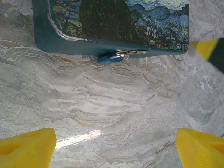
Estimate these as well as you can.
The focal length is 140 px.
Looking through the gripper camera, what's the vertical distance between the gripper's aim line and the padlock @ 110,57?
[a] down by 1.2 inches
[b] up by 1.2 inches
[b] up by 1.2 inches

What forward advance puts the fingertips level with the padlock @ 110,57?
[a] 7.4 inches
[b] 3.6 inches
[b] 3.6 inches

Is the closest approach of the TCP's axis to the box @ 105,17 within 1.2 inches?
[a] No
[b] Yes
[a] No

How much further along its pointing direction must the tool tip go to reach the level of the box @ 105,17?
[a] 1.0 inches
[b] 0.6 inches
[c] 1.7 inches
[c] 1.7 inches

